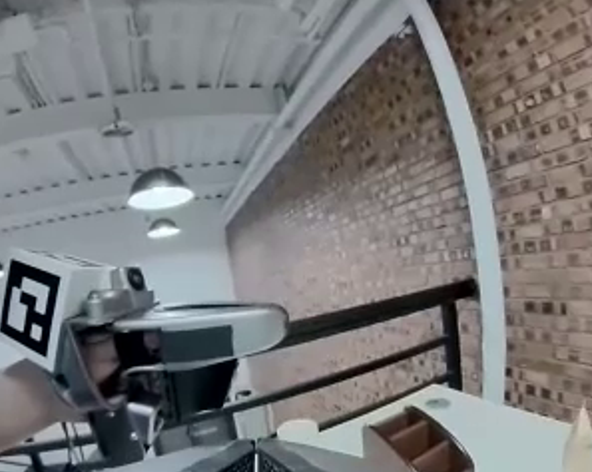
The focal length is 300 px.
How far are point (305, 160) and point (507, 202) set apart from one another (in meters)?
1.778

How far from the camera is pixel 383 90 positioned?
1768 mm

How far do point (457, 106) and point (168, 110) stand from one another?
2233 mm

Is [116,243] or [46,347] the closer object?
[46,347]

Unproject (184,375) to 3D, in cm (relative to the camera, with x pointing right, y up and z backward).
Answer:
(-7.5, -9.4, -18.0)

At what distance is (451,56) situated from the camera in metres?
1.201

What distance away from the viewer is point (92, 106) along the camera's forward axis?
2.235 metres

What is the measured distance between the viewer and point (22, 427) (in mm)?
132

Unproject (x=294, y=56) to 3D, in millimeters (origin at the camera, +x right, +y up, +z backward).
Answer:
(21, 1544, -2513)

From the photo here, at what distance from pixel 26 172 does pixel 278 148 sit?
303.5 cm

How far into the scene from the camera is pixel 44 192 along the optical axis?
3.375m

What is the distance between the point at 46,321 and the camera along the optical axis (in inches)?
5.02

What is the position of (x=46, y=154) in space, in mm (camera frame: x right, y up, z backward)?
(-2702, 1051, -2711)

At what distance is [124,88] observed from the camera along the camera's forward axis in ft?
7.585

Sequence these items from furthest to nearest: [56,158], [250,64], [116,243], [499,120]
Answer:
[116,243] → [56,158] → [250,64] → [499,120]

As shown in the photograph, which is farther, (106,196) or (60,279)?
(106,196)

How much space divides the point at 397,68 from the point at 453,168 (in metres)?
0.669

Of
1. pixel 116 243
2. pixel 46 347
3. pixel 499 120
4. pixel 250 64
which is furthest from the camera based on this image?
pixel 116 243

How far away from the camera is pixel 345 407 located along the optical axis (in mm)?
2343

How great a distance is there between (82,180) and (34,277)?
451.7 centimetres

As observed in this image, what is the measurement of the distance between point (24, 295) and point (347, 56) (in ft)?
7.387

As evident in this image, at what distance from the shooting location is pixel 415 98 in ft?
5.122

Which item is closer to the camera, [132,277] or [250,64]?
[132,277]
